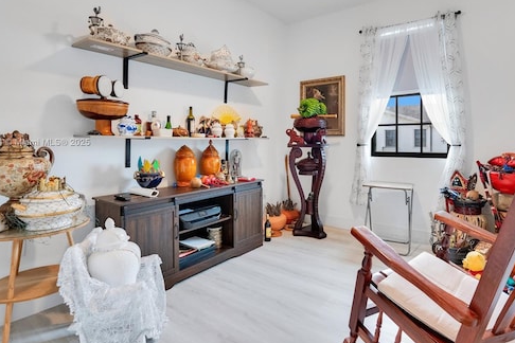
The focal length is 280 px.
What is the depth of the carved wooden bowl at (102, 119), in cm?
206.1
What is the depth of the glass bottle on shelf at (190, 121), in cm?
290.0
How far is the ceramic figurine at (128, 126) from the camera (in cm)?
224.0
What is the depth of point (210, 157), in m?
2.941
